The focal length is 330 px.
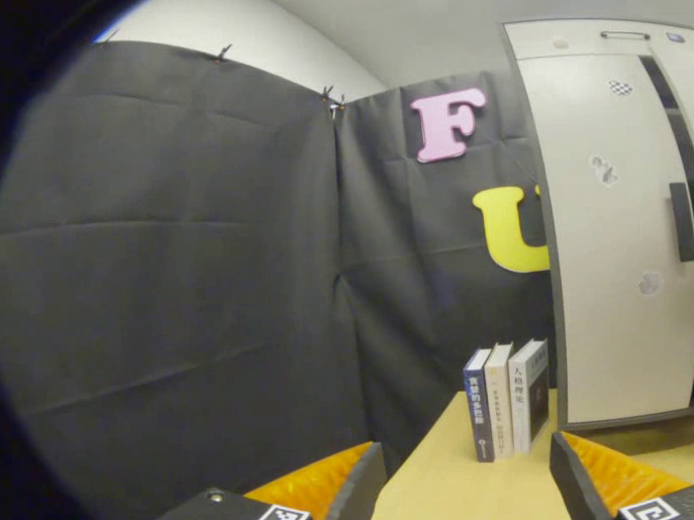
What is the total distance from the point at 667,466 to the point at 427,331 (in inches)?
35.27

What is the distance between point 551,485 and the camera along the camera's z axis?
1.308 feet

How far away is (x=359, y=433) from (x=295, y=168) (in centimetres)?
110.2

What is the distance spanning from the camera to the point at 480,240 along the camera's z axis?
0.977 metres

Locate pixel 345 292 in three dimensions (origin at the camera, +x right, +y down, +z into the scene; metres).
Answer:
(-0.006, 0.134, 1.203)

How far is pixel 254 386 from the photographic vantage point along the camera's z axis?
2.739 ft

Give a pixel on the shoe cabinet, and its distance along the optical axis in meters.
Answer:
(626, 248), 0.380 meters

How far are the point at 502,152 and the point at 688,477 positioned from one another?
117.2cm

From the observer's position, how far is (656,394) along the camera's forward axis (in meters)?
0.337

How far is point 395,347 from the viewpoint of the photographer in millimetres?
1148

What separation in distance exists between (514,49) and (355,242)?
2.956ft

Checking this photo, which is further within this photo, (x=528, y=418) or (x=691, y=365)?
(x=528, y=418)

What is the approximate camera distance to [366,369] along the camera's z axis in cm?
121.4

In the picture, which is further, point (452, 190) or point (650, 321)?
point (452, 190)

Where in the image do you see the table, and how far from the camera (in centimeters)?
(476, 512), 40.3 centimeters

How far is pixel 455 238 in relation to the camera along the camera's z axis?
40.32 inches

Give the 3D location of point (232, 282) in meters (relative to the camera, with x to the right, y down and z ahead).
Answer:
(-0.329, 0.062, 0.876)

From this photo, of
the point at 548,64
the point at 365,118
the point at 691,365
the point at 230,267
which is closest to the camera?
the point at 691,365

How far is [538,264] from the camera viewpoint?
853mm
